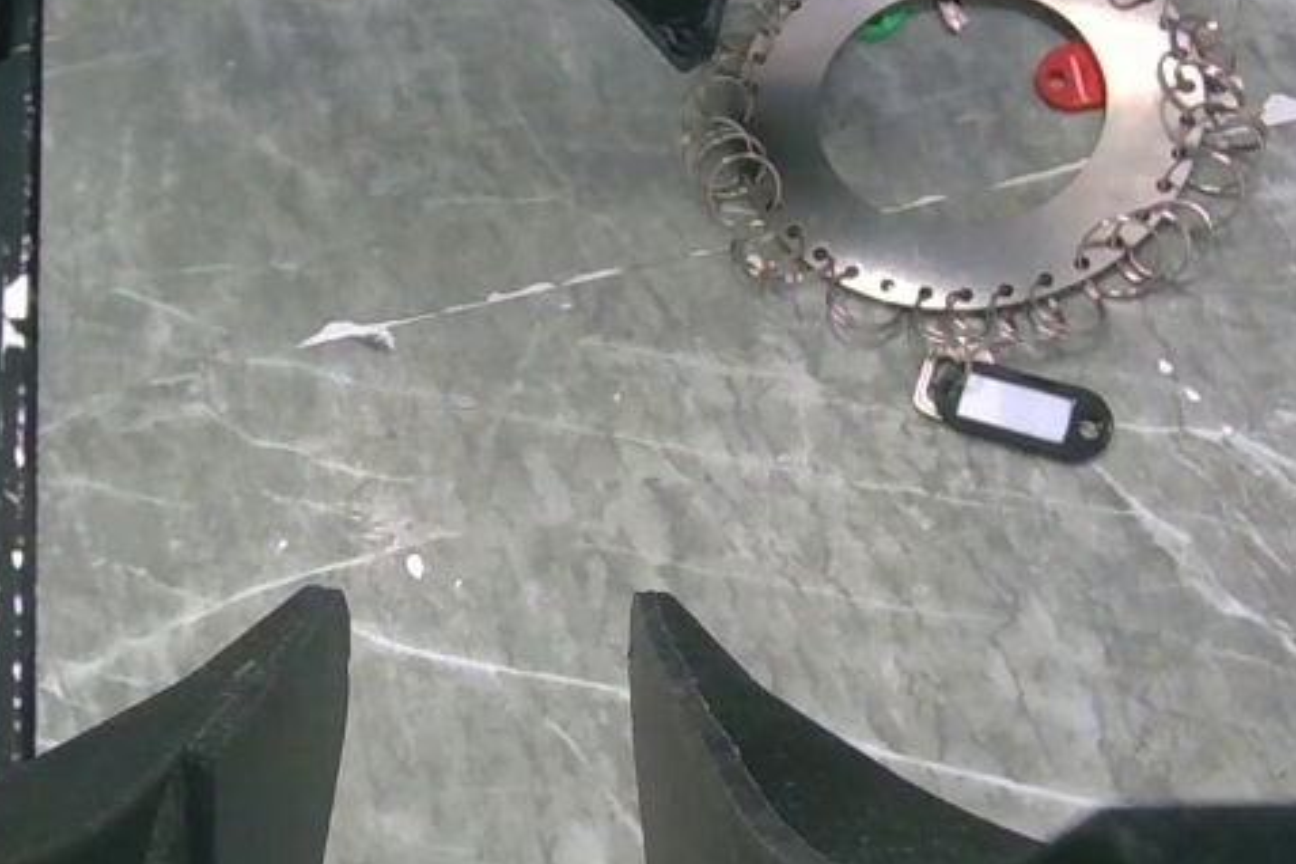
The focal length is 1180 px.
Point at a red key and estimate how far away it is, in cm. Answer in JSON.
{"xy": [1069, 82], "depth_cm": 36.6}
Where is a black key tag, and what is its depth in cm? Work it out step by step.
Pixel: (1028, 411)
Opposite edges: (917, 383), (1108, 434)
Size in the image = √((1108 − 917)² + (434 − 383)²) = 198 px
Physical size ≈ 5.4 cm
Depth = focal length × physical size ÷ size in the image = 1180 × 5.4 ÷ 198 = 32.2 cm
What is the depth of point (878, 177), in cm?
37.4
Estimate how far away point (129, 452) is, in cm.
40.6
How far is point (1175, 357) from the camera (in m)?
0.336
